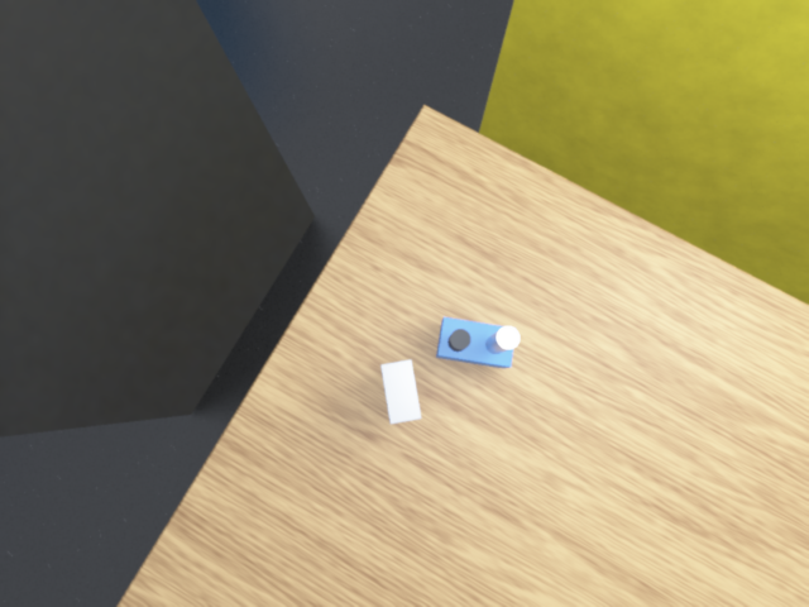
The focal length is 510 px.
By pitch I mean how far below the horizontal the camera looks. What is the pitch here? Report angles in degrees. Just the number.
80

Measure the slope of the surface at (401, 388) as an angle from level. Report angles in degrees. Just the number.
0

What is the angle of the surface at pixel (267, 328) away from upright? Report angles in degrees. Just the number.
90

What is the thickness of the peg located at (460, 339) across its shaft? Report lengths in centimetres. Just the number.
1.9

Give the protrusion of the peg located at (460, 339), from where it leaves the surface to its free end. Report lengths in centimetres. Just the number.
3.0

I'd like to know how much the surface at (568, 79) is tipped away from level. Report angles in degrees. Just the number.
90

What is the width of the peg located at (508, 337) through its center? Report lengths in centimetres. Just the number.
1.9

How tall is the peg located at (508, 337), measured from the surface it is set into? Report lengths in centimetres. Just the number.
6.4

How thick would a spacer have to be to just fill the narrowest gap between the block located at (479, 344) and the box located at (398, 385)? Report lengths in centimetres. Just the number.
2.6

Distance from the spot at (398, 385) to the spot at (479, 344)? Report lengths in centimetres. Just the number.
9.5

